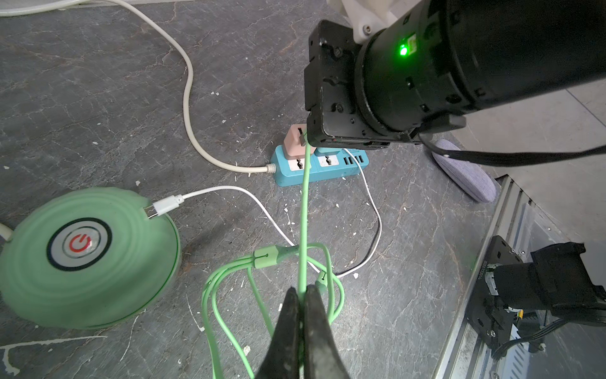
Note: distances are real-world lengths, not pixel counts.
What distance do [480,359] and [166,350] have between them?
41.7cm

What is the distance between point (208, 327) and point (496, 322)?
42.1 cm

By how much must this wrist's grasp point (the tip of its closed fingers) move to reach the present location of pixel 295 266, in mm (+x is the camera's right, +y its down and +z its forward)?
(-9, 54, 179)

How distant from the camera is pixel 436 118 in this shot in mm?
111

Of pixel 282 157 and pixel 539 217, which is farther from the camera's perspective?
pixel 539 217

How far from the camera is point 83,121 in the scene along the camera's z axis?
0.855 ft

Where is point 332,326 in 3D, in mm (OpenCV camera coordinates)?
(36, 167, 260)

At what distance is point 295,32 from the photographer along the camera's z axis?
19.60 inches

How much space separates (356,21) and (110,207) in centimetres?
19.4

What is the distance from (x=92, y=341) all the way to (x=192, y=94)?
0.30 metres

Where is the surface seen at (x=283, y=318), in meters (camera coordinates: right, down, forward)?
(-0.007, 0.045, 0.074)

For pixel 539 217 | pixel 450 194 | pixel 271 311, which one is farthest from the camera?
pixel 539 217

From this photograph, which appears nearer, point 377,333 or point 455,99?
point 455,99

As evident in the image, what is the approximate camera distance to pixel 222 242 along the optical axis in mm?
258

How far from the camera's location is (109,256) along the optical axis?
0.423ft

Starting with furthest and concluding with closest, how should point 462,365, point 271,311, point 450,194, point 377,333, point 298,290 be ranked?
point 450,194 > point 462,365 > point 377,333 > point 271,311 > point 298,290

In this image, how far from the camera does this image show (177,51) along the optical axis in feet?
1.17

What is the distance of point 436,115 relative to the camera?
0.360 ft

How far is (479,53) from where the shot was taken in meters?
0.08

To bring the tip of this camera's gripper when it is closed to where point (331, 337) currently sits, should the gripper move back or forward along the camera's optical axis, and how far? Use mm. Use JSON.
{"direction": "back", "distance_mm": 29}

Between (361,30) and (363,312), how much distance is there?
29.5 cm

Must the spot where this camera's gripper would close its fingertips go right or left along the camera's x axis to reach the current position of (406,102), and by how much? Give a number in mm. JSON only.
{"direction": "right", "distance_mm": 54}

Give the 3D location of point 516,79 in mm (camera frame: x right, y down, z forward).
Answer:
(80, -36, 79)

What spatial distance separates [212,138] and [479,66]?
1.000 feet

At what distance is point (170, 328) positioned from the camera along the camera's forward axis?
210 mm

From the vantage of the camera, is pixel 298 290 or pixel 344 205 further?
pixel 344 205

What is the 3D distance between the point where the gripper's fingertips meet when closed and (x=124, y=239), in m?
0.12
